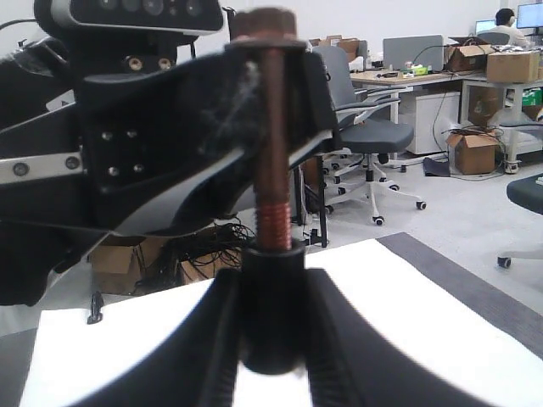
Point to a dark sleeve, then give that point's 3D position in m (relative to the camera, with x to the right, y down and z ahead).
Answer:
[271,304], at (0.000, 0.030, 0.105)

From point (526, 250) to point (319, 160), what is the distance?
112.7 centimetres

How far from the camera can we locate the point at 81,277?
2.363m

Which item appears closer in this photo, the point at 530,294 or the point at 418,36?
the point at 530,294

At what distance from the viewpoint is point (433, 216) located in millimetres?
2592

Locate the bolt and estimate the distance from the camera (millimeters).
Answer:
[273, 170], 104 millimeters

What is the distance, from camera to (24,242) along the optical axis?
0.162 metres

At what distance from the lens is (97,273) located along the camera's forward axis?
6.899 feet

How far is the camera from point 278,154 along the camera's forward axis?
0.338 ft

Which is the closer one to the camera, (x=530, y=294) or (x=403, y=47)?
(x=530, y=294)

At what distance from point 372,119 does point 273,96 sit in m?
3.265

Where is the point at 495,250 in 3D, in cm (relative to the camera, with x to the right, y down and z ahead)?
(114.0, 33.3, 214.8)

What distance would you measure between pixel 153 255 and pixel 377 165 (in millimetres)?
1943

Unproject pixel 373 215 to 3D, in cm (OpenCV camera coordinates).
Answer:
(63.7, 19.1, 260.2)

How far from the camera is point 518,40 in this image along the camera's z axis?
366.9cm

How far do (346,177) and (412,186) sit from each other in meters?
0.498

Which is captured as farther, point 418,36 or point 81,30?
point 418,36

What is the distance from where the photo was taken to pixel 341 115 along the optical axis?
2.558 metres

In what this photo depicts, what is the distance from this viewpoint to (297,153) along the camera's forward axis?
0.112m
